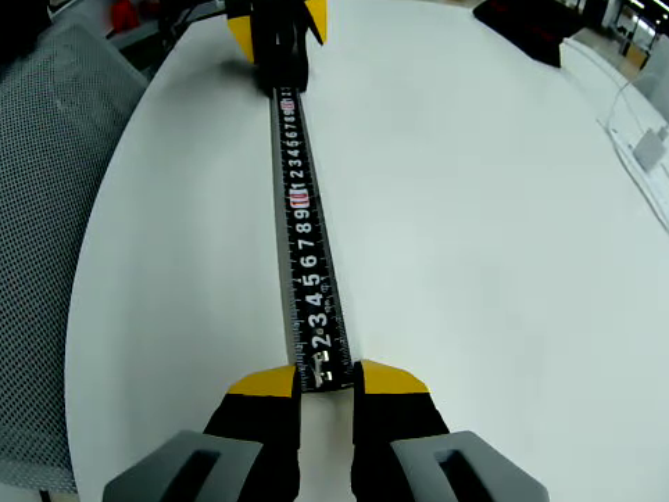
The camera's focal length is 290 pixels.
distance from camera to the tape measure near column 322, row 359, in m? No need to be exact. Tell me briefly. The tape measure near column 322, row 359 appears at a camera distance of 0.12 m.
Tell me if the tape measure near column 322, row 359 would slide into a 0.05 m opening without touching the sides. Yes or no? yes
